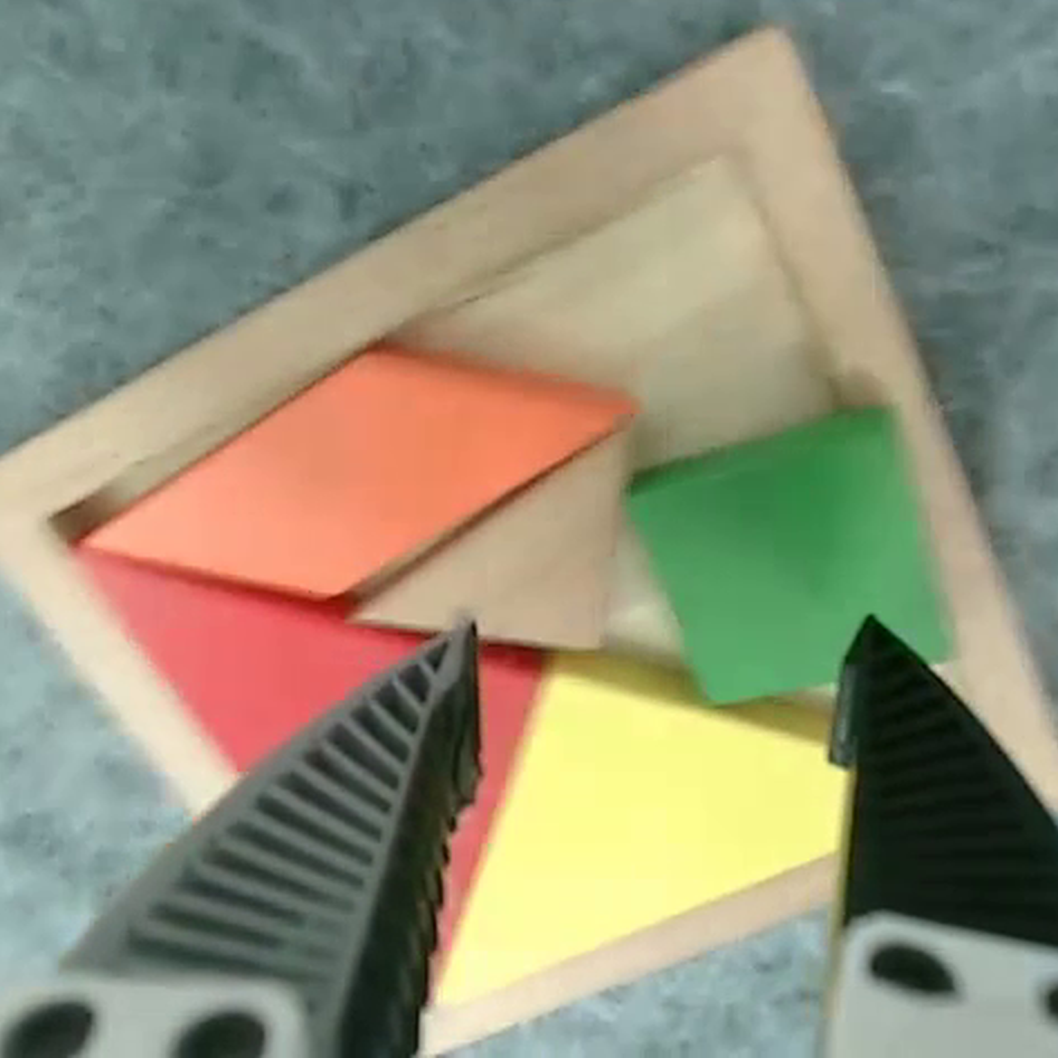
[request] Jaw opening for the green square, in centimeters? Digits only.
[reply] 3.3
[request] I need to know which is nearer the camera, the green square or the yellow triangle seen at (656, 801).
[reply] green square
